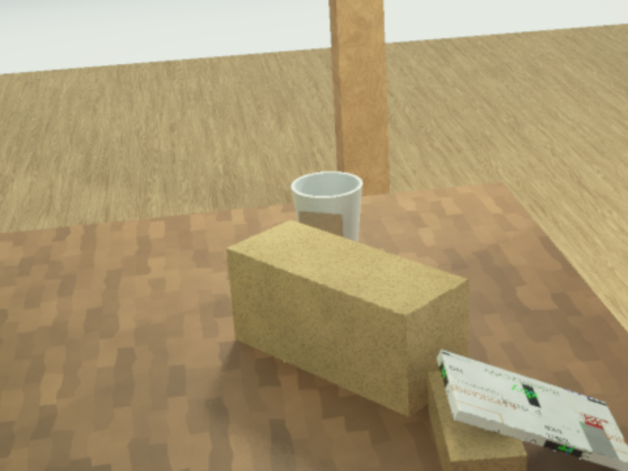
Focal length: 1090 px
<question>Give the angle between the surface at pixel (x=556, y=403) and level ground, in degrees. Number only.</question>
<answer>24</answer>
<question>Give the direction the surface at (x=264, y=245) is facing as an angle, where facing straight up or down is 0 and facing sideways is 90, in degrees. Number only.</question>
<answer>0</answer>
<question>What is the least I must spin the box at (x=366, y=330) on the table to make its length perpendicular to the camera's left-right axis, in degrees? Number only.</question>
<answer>44</answer>
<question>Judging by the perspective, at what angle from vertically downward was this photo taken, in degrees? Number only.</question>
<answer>66</answer>
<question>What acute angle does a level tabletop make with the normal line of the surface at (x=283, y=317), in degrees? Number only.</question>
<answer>0</answer>
